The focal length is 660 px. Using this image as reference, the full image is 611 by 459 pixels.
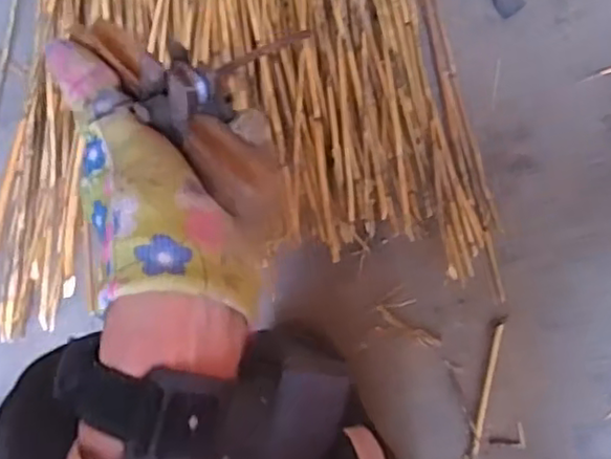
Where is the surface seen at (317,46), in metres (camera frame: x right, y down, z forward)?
(0.015, -0.229, 0.805)

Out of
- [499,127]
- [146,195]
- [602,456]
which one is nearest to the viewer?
[146,195]

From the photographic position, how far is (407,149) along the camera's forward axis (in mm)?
779

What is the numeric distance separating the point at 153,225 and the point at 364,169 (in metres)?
0.534

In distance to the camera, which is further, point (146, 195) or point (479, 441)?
point (479, 441)

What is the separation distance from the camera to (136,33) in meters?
0.801

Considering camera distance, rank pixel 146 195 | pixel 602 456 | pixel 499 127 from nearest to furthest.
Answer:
1. pixel 146 195
2. pixel 602 456
3. pixel 499 127

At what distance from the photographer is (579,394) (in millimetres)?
720

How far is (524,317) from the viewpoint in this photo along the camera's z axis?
2.427ft

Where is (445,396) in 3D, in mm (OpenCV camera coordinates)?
(155, 179, 736)

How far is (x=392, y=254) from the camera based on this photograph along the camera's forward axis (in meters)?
0.753

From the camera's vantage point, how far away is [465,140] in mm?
802

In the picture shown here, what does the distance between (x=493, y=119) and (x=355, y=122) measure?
0.180m

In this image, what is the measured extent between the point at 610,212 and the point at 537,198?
0.284 feet

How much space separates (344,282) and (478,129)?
25.9 cm

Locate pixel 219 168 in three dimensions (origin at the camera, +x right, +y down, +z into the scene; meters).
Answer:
(-0.036, -0.027, 0.285)

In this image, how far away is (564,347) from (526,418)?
8.7cm

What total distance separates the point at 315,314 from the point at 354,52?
1.073 ft

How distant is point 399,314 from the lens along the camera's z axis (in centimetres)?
75.3

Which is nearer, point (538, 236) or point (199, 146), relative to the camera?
point (199, 146)

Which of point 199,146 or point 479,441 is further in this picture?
point 479,441

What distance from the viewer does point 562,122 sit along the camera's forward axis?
796mm

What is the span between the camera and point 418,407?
0.739m
